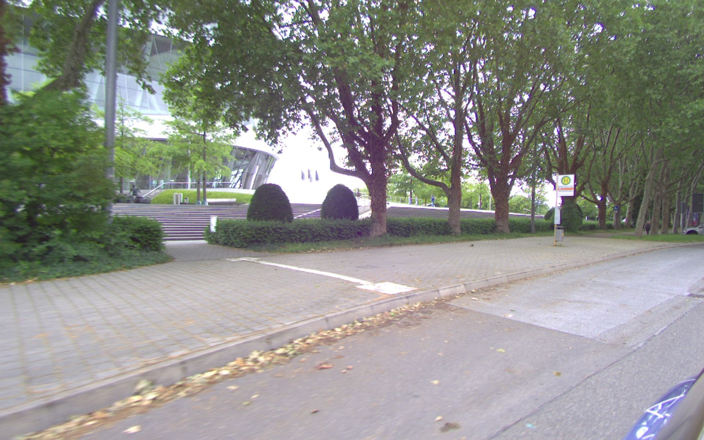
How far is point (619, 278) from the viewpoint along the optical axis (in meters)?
10.1

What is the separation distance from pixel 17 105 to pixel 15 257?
147 inches

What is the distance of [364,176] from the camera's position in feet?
60.7

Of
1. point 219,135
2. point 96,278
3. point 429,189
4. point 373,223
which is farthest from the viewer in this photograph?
point 429,189

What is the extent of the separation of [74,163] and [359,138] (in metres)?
12.5

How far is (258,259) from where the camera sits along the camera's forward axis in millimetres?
10872

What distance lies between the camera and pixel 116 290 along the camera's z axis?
619cm

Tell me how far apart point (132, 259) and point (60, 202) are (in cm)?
197

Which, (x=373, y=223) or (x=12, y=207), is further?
(x=373, y=223)

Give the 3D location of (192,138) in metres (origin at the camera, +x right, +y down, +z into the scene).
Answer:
(-14.55, -7.18, 35.14)

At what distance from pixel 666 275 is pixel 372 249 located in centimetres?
889

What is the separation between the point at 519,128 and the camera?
33116 millimetres

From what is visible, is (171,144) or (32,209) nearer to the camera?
(32,209)

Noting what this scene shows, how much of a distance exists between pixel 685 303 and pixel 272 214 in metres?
13.2

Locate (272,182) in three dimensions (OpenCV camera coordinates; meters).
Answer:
(-3.49, -1.57, 16.85)

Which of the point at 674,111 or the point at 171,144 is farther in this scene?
the point at 171,144

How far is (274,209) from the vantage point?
16.3 meters

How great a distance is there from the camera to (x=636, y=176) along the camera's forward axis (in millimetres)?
50402

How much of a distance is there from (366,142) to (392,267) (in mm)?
10220

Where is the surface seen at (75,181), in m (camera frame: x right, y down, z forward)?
(-6.13, -0.83, 8.51)

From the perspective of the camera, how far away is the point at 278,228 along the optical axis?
1530 cm

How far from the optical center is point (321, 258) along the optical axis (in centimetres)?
1152

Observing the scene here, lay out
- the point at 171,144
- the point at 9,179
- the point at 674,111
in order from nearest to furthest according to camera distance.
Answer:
the point at 9,179
the point at 674,111
the point at 171,144
